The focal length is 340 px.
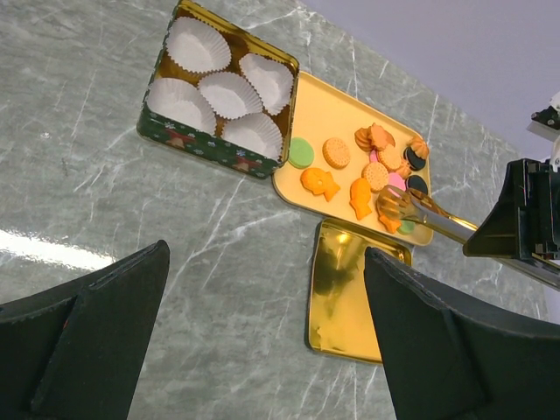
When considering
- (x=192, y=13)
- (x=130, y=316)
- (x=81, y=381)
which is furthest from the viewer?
(x=192, y=13)

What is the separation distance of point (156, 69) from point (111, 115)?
0.070 meters

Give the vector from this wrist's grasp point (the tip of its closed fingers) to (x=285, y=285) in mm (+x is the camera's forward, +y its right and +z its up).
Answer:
(272, 14, -73)

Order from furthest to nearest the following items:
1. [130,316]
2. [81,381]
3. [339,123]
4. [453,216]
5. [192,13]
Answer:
[339,123] → [453,216] → [192,13] → [130,316] → [81,381]

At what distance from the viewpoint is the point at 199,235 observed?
1.266 ft

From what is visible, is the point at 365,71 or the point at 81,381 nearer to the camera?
the point at 81,381

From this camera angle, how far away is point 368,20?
0.619 meters

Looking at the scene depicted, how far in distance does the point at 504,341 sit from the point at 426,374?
3.6 cm

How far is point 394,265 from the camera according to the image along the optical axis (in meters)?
0.117

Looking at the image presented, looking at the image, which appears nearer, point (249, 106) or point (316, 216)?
point (249, 106)

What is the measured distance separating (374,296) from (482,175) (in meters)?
0.738

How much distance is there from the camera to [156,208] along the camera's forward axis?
370mm

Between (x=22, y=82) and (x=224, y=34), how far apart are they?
0.756 ft

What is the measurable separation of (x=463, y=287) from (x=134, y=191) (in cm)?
55.3

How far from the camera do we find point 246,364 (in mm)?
371

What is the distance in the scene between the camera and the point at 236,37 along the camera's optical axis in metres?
0.437

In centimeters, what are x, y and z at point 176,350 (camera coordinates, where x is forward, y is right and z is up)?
(34.0, -10.2, -13.8)

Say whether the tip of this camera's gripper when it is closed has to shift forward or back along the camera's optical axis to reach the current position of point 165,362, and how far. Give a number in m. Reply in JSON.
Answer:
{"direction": "forward", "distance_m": 0.183}

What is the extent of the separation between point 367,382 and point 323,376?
0.230ft

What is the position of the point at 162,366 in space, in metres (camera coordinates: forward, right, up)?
(0.330, -0.113, -0.150)

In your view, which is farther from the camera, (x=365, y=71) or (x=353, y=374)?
(x=365, y=71)

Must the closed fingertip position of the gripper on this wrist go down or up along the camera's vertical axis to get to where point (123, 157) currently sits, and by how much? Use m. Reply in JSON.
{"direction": "up", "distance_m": 0.077}

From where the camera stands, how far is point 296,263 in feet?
1.440

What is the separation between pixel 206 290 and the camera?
372 millimetres

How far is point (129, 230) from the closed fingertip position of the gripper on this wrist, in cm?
24.9

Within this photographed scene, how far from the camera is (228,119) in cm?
41.0

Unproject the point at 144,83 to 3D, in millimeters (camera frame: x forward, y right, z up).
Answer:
(405, -159, 153)
